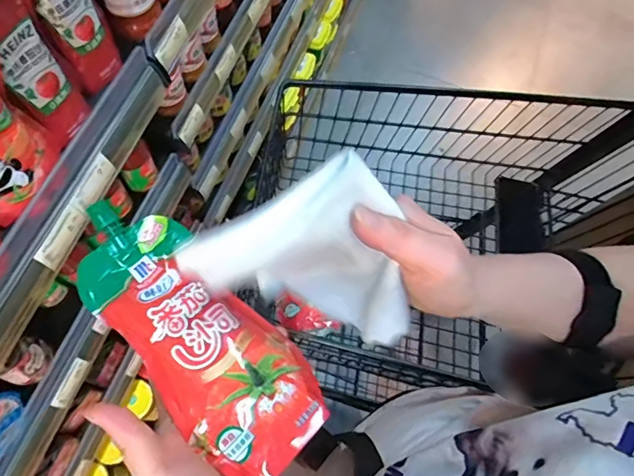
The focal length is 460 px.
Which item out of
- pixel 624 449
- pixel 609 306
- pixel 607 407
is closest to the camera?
pixel 624 449

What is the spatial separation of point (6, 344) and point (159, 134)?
35.2 centimetres

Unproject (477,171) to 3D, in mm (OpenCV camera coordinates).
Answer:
(299, -126, 879)

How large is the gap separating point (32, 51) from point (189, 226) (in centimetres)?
61.6

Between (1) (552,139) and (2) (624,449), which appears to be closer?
(2) (624,449)

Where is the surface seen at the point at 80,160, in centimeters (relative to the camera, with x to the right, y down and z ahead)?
(-25.4, -8.3, 47.7)

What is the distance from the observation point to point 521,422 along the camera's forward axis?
1.036ft

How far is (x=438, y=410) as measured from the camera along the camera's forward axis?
19.12 inches

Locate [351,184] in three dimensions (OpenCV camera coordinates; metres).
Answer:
(0.018, -0.029, 0.251)

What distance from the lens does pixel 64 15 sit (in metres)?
0.428

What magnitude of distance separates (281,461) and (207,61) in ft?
2.114

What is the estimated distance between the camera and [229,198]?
115.1 cm

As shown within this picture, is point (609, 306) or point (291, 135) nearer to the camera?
point (609, 306)

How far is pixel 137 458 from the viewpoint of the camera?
0.256 m

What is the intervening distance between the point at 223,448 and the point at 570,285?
0.257 metres

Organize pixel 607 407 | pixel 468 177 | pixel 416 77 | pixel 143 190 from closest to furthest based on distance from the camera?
pixel 607 407 < pixel 143 190 < pixel 468 177 < pixel 416 77

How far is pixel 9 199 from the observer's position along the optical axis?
1.365 ft

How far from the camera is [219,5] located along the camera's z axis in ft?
2.396

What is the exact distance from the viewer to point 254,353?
31.1 cm

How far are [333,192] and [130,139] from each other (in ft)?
1.320

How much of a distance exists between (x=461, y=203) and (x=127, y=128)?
0.594 metres

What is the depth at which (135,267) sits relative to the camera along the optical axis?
32.2 cm
